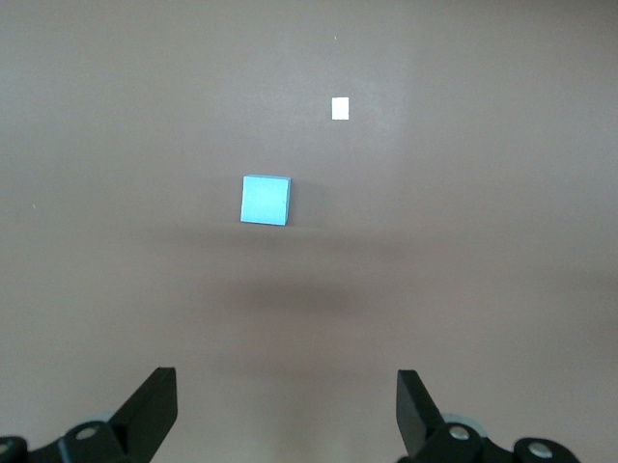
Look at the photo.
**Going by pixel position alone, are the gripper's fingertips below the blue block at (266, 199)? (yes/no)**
Yes.

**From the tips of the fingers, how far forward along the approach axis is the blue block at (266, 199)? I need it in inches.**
13.7 in.

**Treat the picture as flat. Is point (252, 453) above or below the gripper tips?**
Below.

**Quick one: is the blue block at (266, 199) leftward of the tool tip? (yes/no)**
Yes.

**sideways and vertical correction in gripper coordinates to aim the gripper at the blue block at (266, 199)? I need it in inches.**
Left 2.1 in, up 3.2 in.

